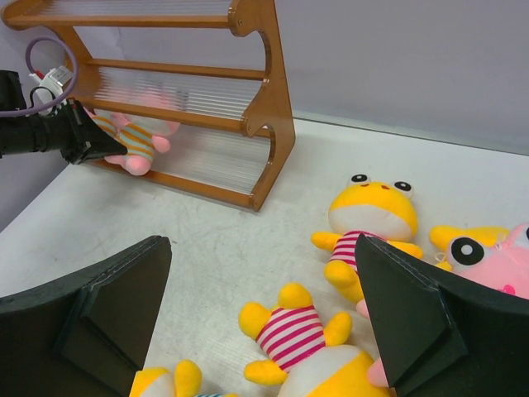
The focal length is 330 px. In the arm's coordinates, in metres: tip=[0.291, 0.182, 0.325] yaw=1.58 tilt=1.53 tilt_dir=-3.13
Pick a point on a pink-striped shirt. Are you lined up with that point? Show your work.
Pink-striped shirt: at (291, 337)
Spot straight below the gripper: (312, 359)
Error right in the picture ≈ -0.022 m
Error up in the picture ≈ 0.026 m
Picture right, in the arm's axes = (cos(yaw), sin(yaw)) = (cos(1.58), sin(1.58)) = (-0.009, 1.000)
Picture up, in the arm's axes = (-sin(yaw), cos(yaw)) = (-1.000, -0.009)
Move = error right * picture right + error up * picture up = -0.022 * (-0.009, 1.000) + 0.026 * (-1.000, -0.009) = (-0.026, -0.022) m
Goal = tip + move = (0.291, 0.182) + (-0.026, -0.022) = (0.265, 0.160) m
Length of the move = sqrt((-0.026)^2 + (-0.022)^2) = 0.034 m
Lined up (within 0.02 m)? 0.034 >= 0.02, so no
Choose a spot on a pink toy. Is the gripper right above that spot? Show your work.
Pink toy: at (498, 266)
Spot straight below the gripper: (312, 359)
Error right in the picture ≈ 0.184 m
Error up in the picture ≈ 0.054 m
Picture right, in the arm's axes = (cos(yaw), sin(yaw)) = (cos(1.58), sin(1.58)) = (-0.009, 1.000)
Picture up, in the arm's axes = (-sin(yaw), cos(yaw)) = (-1.000, -0.009)
Move = error right * picture right + error up * picture up = 0.184 * (-0.009, 1.000) + 0.054 * (-1.000, -0.009) = (-0.056, 0.184) m
Goal = tip + move = (0.291, 0.182) + (-0.056, 0.184) = (0.235, 0.366) m
Length of the move = sqrt((-0.056)^2 + 0.184^2) = 0.192 m
Lined up (within 0.02 m)? 0.192 >= 0.02, so no
